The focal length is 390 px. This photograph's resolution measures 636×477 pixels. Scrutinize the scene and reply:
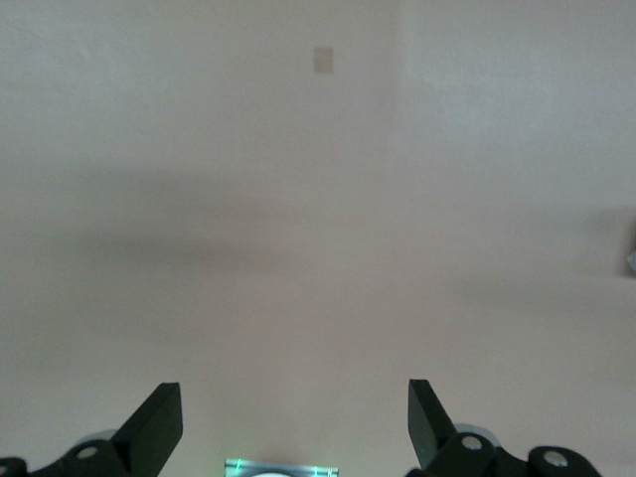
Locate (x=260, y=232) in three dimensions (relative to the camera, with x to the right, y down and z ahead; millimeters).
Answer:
(-84, -15, 540)

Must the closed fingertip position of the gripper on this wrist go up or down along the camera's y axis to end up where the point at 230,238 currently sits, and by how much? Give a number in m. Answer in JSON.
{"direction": "up", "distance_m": 0.069}

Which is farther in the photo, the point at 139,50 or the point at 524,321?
the point at 524,321

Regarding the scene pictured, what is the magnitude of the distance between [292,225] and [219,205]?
0.343ft

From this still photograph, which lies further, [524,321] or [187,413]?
[187,413]

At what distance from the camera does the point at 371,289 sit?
56.6cm

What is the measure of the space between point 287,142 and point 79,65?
27.6cm

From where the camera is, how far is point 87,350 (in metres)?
0.592

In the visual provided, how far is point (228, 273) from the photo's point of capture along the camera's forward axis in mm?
558

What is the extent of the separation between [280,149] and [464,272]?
31.5 cm

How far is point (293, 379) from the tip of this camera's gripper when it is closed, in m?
0.472

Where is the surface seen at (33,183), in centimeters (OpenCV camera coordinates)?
(-39.1, -8.1, 51.9)

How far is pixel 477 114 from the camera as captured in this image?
1.633 feet

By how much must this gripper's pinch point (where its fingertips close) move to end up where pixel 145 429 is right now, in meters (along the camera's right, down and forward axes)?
(-0.044, -0.004, -0.045)

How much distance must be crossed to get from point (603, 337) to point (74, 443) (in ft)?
2.874

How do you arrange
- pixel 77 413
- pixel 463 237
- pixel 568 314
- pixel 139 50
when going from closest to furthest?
pixel 139 50 < pixel 463 237 < pixel 568 314 < pixel 77 413

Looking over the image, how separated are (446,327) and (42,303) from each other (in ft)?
1.998

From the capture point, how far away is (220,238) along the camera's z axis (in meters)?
0.542

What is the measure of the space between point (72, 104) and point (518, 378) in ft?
2.487

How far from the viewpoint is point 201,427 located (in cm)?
63.4

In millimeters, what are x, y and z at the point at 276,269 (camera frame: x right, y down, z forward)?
(-64, 39, 557)

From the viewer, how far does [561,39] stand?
473 mm

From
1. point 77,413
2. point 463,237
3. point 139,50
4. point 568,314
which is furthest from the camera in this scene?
point 77,413

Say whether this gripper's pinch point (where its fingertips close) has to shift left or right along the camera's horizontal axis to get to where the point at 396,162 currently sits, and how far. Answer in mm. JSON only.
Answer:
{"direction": "right", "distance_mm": 110}

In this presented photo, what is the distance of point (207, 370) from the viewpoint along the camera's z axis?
60.3 cm

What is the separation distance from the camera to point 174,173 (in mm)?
517

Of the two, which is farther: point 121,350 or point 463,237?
point 121,350
